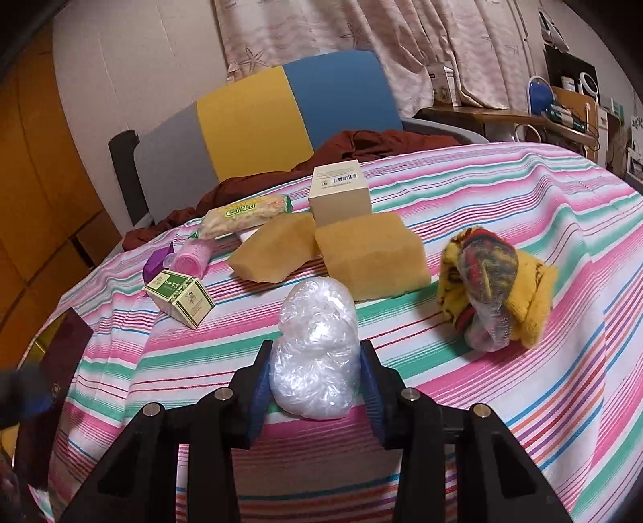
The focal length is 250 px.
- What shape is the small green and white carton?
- The small green and white carton is a rectangular box.
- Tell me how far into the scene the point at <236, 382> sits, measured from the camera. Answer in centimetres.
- 8.5 centimeters
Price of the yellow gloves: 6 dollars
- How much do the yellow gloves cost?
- The yellow gloves cost 6 dollars.
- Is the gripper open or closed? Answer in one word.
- Open
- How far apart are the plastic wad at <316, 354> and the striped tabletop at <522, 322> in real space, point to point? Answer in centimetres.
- 9.6 centimeters
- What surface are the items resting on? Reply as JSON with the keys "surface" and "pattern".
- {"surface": "cloth", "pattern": "multicoloured stripes"}
